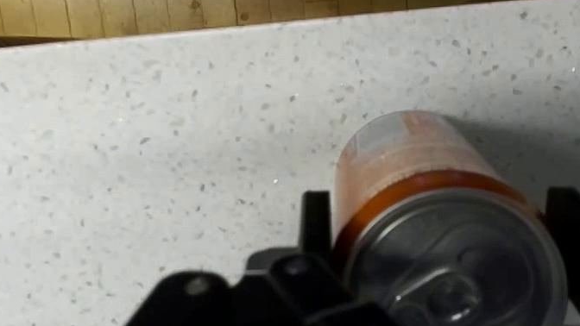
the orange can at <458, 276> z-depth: 0.15 m
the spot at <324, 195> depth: 0.16 m
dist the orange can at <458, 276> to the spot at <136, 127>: 0.15 m
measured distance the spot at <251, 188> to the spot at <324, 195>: 0.10 m
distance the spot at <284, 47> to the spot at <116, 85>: 0.07 m
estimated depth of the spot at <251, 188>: 0.25 m
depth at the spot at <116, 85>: 0.25 m
